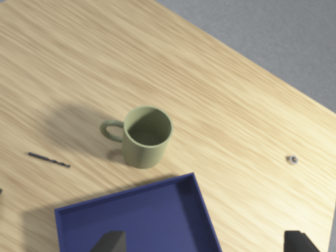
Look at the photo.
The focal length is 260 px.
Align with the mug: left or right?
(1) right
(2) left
2
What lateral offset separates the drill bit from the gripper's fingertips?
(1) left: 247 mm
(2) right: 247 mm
1
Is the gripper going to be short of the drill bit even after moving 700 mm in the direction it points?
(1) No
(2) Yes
1
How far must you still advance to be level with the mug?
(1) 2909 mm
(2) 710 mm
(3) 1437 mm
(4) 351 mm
4
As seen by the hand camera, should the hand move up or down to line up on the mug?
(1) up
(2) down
1
